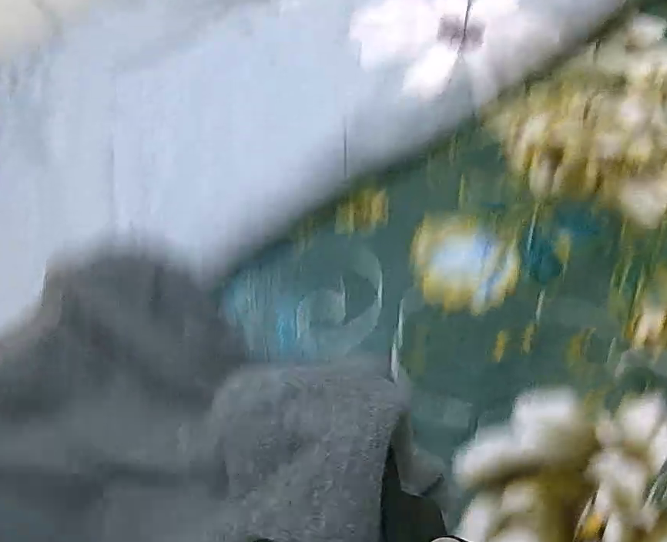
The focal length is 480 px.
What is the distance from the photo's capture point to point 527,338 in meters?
0.29

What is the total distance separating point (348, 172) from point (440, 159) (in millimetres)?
81

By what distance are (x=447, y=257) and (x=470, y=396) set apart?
0.351 feet

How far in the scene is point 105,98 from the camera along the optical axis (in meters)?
0.62

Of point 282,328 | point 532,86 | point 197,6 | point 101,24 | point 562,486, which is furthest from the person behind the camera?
point 101,24

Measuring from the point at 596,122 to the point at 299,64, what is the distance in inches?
11.80

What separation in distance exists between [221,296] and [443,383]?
19.9 centimetres

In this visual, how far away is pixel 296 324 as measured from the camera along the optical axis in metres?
0.35

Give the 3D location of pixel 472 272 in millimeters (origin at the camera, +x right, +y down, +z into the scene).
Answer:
(99, 0, 328)

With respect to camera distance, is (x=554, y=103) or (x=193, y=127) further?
(x=193, y=127)

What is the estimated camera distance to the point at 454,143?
400mm

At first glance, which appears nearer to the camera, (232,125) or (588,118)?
(588,118)

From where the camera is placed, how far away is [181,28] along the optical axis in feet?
2.25

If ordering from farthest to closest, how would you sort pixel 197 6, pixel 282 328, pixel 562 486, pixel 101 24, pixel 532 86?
pixel 101 24
pixel 197 6
pixel 532 86
pixel 282 328
pixel 562 486

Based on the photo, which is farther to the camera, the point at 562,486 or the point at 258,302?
the point at 258,302

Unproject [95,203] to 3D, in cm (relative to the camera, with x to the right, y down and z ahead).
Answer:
(-25.9, -8.0, 46.6)

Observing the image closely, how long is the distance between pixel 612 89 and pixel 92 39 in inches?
38.04

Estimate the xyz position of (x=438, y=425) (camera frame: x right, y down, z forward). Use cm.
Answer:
(6.6, 9.5, 27.7)

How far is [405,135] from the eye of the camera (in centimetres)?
39.1

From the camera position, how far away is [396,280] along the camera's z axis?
1.131 feet

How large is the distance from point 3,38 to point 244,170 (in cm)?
120.4

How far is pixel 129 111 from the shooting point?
0.56m

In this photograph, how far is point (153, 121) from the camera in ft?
1.70
